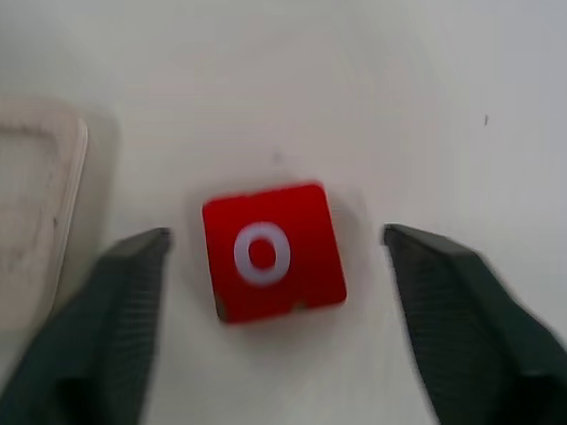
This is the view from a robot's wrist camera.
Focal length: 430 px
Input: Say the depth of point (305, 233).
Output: 11.6 centimetres
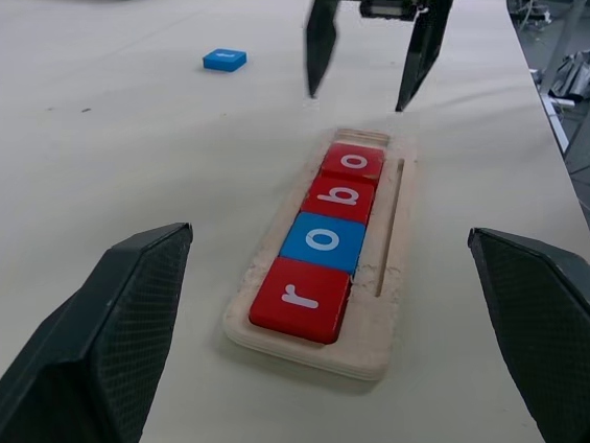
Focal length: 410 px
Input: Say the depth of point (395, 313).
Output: 17.1 centimetres
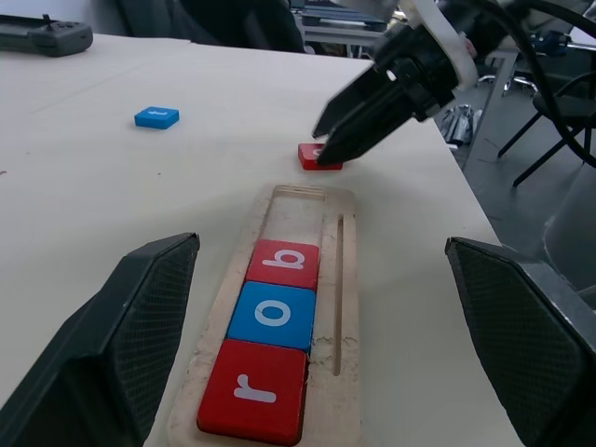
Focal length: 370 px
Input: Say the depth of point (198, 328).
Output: 16.5 centimetres
